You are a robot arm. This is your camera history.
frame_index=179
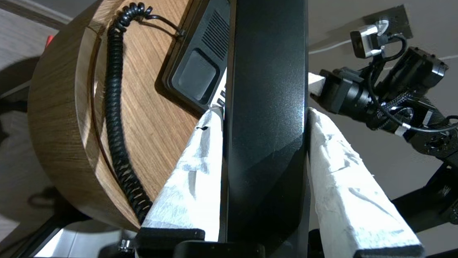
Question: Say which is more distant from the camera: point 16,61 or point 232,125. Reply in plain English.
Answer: point 16,61

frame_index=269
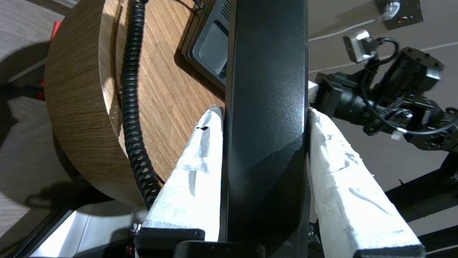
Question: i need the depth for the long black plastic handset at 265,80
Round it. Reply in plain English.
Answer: It's roughly 10 cm from the lens.

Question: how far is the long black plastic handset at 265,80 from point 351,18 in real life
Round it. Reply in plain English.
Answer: Around 76 cm, point to point.

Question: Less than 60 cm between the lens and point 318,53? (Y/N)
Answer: N

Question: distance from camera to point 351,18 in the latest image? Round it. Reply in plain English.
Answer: Depth: 72 cm.

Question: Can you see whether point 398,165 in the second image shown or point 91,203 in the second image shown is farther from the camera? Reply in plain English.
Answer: It would be point 398,165 in the second image shown.

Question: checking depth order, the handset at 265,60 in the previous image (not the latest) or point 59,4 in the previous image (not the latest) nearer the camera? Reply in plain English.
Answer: The handset at 265,60 in the previous image (not the latest).

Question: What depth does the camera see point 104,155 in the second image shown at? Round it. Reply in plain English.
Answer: It's roughly 30 cm from the lens.

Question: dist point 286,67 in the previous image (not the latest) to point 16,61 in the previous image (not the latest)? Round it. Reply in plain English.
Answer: 83 cm

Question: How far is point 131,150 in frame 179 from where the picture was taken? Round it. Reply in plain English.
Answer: It's roughly 31 cm from the lens.

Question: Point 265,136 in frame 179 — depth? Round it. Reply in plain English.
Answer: 10 cm.

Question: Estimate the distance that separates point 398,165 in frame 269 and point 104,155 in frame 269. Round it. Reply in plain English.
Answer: 88 cm

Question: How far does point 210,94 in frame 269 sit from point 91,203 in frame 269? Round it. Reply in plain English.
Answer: Close to 36 cm.

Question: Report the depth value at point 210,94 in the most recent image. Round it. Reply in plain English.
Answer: I'd estimate 38 cm.

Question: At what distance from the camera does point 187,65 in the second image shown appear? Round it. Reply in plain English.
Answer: It's 34 cm away.

